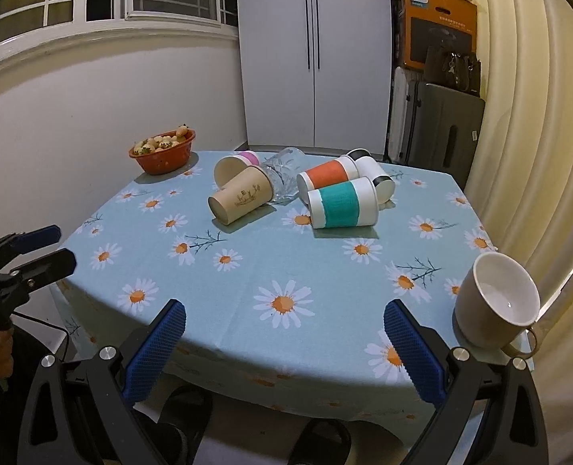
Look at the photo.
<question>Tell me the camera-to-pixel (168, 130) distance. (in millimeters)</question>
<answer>about 971 millimeters</answer>
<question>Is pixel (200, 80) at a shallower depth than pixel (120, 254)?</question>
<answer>no</answer>
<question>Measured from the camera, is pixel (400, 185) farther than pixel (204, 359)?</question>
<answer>yes</answer>
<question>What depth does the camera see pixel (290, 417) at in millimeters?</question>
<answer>about 467 millimeters</answer>
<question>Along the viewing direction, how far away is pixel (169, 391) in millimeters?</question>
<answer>about 501 millimeters</answer>
